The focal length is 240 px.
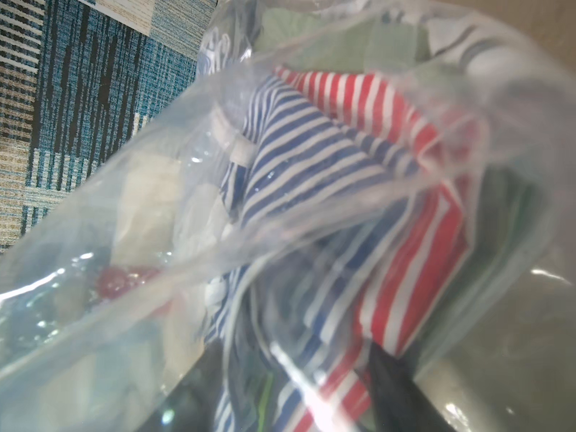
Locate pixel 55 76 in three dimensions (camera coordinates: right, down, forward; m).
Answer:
(-0.414, -0.232, 0.447)

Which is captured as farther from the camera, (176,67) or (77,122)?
(176,67)

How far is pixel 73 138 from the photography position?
1.576ft

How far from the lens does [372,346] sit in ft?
0.300

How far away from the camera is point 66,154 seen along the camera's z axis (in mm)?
482

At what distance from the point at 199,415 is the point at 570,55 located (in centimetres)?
15.8

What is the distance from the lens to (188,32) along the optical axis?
1.735 feet

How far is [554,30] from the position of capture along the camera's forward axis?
0.080 metres

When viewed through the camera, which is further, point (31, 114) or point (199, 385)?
point (31, 114)

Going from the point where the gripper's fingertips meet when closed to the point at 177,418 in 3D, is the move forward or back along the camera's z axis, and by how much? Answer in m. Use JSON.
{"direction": "back", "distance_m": 0.034}

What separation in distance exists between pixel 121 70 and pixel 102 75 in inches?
1.34

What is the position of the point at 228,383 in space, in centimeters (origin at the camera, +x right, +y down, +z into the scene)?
(-2.4, 6.4, 10.0)

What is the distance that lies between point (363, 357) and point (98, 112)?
614mm

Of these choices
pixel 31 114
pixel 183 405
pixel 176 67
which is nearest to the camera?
pixel 183 405

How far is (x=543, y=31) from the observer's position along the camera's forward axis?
3.21 inches

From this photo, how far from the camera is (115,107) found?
19.69 inches

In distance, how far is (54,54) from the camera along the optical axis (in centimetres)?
43.9

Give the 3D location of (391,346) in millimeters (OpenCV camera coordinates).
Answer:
(39, 46, 91)

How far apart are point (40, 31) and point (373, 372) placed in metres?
0.658

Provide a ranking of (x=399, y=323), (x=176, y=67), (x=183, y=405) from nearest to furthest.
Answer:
(x=183, y=405) < (x=399, y=323) < (x=176, y=67)

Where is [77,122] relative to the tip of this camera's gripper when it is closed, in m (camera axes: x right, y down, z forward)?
(-0.406, -0.216, 0.383)

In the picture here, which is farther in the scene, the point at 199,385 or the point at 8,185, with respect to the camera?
the point at 8,185

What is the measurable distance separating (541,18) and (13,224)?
28.30 inches

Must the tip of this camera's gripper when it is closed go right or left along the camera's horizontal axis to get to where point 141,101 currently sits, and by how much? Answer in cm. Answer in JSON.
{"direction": "left", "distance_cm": 31.0}

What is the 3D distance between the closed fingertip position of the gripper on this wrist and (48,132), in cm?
60.6

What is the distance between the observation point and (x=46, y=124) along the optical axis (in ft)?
1.500

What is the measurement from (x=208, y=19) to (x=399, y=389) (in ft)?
2.251
